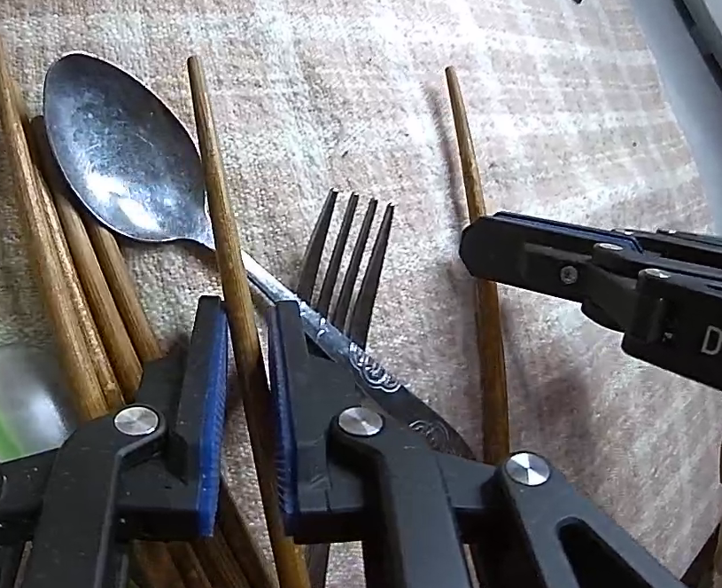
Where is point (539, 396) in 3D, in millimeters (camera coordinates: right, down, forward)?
(66, 39, 192)

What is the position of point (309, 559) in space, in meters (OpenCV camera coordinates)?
(-0.009, 0.067, 0.126)

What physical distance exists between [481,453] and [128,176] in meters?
0.136

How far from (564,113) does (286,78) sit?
144mm

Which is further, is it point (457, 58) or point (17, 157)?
point (457, 58)

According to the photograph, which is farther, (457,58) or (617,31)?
(617,31)

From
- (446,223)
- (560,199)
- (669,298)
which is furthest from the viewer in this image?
(560,199)

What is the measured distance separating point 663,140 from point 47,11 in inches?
13.04

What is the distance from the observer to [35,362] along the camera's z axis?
0.342 ft

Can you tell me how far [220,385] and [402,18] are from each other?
0.154m

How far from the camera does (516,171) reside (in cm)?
20.3

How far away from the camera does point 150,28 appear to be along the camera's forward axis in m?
0.130

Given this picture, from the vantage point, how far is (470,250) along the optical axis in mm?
166

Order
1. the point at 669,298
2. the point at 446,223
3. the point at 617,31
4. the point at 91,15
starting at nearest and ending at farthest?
the point at 669,298 < the point at 91,15 < the point at 446,223 < the point at 617,31

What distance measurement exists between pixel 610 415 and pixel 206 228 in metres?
0.186

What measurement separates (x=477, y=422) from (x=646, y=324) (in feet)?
0.268

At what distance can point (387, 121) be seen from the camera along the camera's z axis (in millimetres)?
171

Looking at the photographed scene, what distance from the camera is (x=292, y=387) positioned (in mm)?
96

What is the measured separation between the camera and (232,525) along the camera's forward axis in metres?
0.120

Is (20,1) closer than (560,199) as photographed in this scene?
Yes

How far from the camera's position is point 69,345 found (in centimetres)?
10.2

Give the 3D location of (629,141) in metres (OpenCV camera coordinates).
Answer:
(0.151, -0.074, 0.268)

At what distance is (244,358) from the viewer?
116mm
